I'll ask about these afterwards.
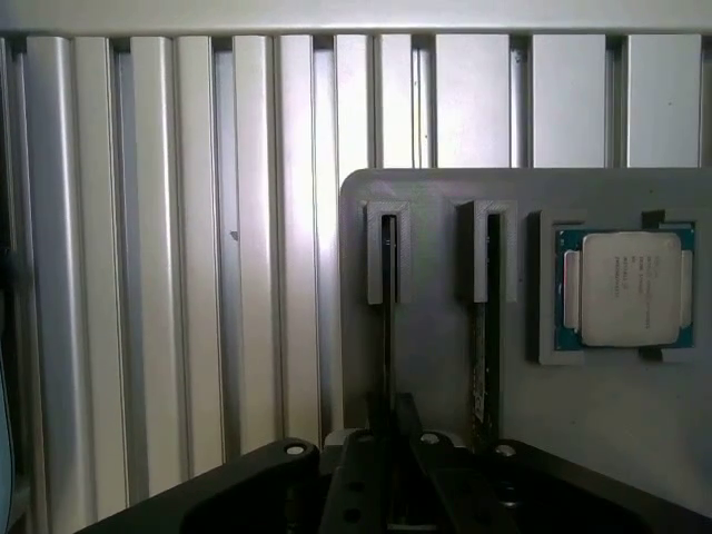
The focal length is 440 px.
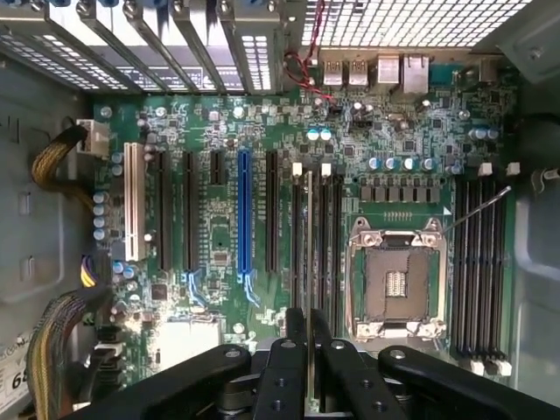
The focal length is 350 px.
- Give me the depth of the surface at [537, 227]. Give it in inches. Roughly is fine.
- 10 inches
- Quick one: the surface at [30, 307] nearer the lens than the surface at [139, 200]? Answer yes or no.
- yes
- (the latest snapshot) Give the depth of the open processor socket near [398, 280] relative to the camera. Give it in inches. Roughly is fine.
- 10 inches
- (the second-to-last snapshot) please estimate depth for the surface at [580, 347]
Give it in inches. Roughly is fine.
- 6 inches
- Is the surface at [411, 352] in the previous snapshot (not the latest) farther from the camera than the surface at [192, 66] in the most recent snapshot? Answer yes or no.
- no
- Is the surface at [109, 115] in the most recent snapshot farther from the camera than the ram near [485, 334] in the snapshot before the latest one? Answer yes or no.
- yes
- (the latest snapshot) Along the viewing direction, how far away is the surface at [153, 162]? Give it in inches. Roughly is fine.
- 10 inches
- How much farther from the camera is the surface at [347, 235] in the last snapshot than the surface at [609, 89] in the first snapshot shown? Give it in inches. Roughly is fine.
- 3 inches
